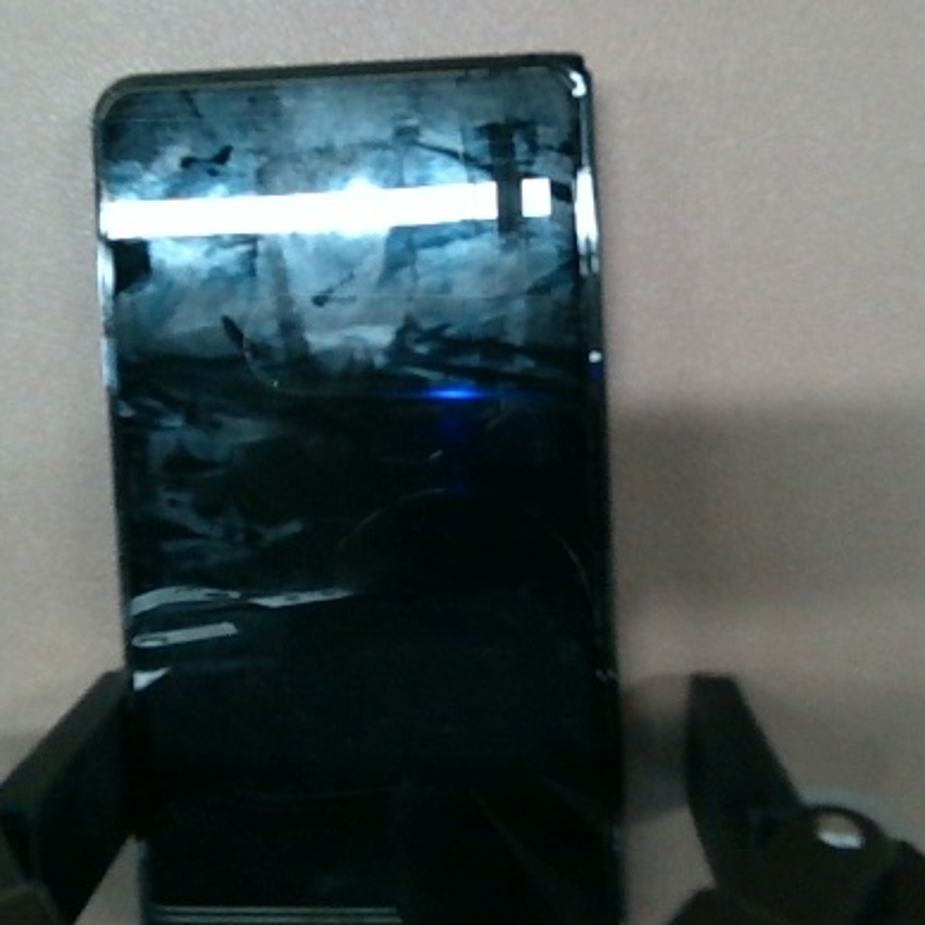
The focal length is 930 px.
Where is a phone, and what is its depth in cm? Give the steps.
Location: (351, 301)
Edge pixels: (117, 513), (605, 493)
Apparent size = √((605 − 117)² + (513 − 493)²) = 488 px
True size ≈ 7.0 cm
Depth = focal length × true size / apparent size = 930 × 7.0 / 488 = 13.3 cm
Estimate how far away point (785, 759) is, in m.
0.15
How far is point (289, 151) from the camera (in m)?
0.13
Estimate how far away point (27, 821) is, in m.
0.11
